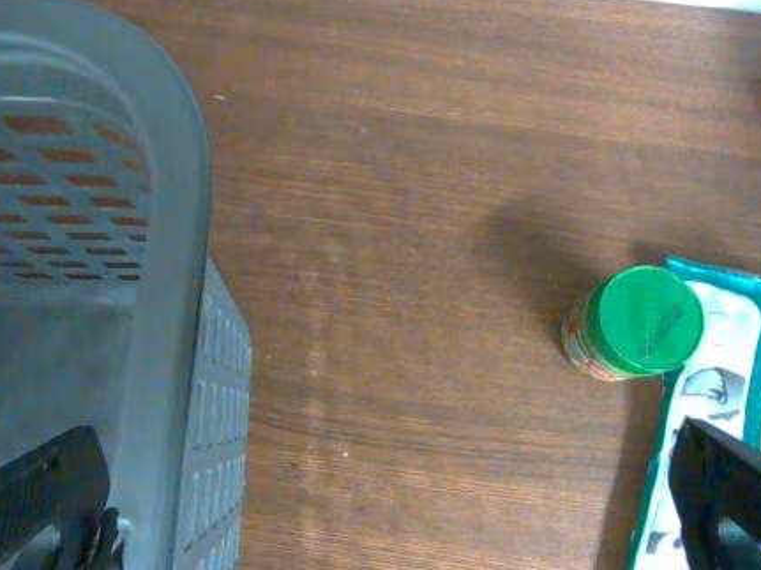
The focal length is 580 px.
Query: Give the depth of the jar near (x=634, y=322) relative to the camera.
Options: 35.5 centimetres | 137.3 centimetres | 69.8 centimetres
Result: 35.5 centimetres
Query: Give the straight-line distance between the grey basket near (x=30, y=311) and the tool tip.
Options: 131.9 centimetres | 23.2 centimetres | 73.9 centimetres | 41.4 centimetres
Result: 41.4 centimetres
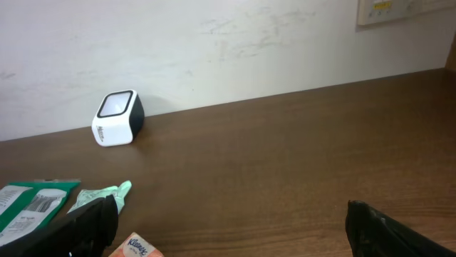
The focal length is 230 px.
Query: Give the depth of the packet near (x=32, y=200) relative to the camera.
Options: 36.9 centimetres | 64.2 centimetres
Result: 36.9 centimetres
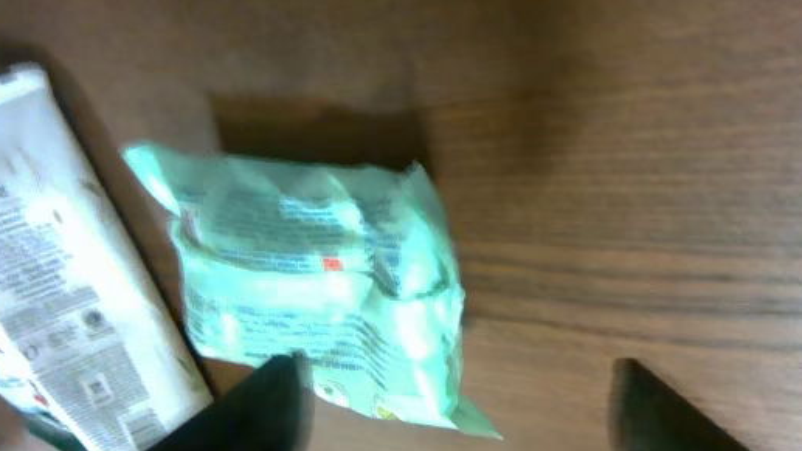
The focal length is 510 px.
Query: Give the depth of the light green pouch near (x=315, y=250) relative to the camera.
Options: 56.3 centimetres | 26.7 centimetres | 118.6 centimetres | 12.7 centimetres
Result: 12.7 centimetres
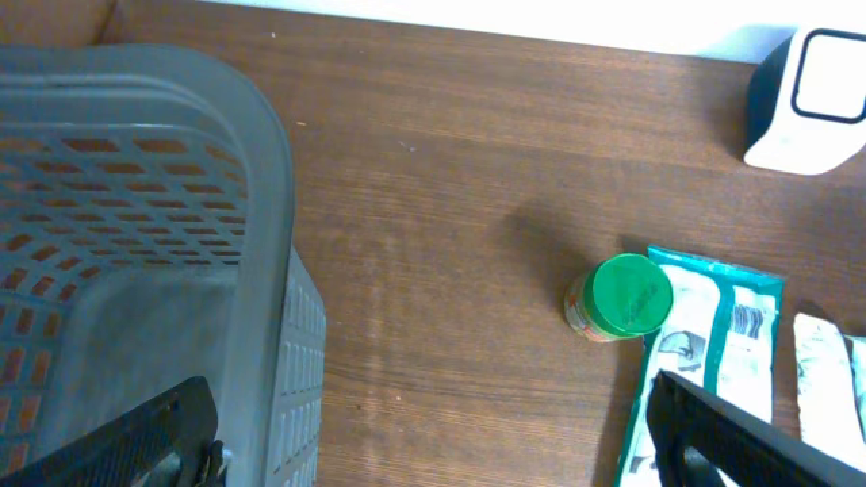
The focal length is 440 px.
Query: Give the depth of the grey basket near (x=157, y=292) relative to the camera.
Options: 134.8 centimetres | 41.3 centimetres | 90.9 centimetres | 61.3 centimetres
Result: 41.3 centimetres
